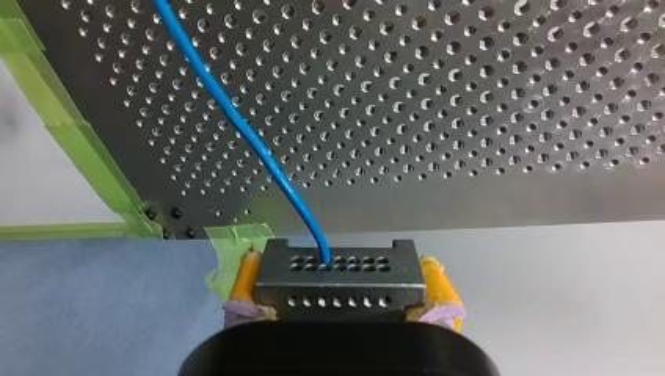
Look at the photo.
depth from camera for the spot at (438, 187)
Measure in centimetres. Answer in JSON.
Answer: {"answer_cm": 39.4}
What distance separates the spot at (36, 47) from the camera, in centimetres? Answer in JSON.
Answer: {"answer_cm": 34.9}
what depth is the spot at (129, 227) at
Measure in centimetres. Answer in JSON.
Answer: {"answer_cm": 50.7}
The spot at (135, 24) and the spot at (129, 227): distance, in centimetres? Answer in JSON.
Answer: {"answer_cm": 25.1}
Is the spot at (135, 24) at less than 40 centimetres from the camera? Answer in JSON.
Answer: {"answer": true}
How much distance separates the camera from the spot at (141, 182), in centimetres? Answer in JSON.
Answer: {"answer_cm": 44.2}
